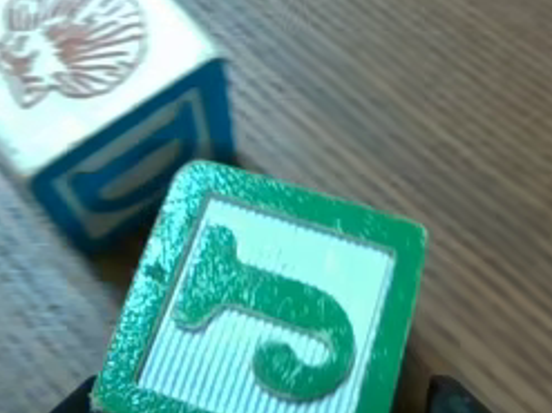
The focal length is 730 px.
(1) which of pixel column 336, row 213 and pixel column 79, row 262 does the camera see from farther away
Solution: pixel column 79, row 262
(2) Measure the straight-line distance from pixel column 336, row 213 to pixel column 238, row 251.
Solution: 12 mm
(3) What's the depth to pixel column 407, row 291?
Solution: 81 mm
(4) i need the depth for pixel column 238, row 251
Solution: 83 mm
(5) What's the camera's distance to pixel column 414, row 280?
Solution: 81 mm
